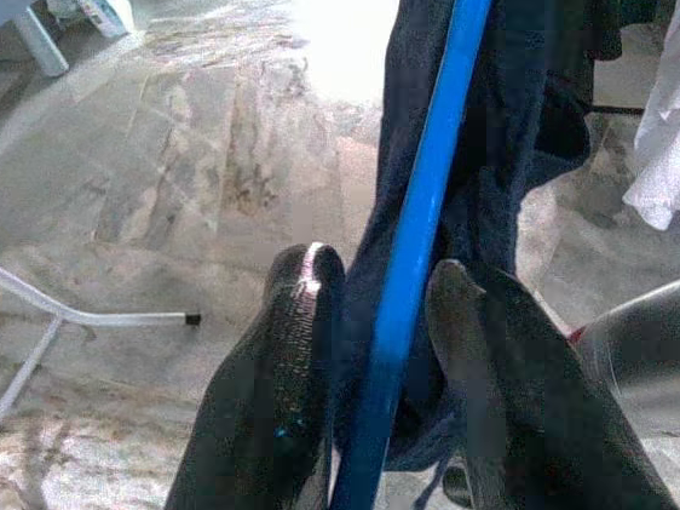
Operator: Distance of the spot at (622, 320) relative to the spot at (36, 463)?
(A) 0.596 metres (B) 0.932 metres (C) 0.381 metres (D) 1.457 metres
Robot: (B)
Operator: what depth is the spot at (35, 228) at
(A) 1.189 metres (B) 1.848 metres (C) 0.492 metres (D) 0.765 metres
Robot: (A)
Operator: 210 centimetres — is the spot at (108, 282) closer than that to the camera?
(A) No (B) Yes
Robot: (B)
